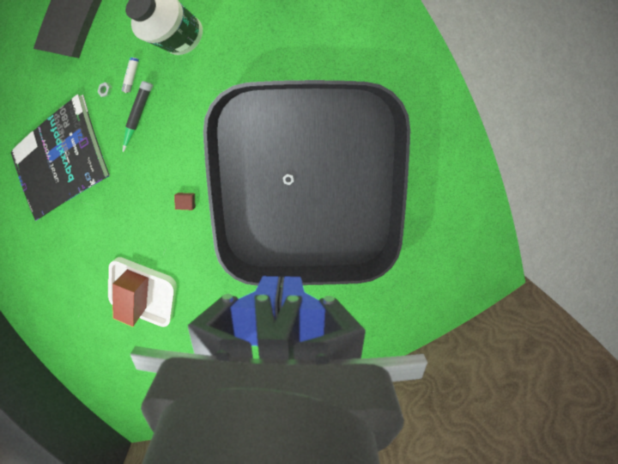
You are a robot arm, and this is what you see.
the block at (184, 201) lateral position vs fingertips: left by 154 mm
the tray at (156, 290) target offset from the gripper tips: left by 238 mm, down by 169 mm and forward by 267 mm
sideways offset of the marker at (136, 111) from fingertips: left by 217 mm
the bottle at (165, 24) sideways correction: left by 135 mm
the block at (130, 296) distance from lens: 394 mm
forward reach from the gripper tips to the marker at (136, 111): 253 mm
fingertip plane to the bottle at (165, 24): 174 mm
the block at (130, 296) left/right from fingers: left by 254 mm
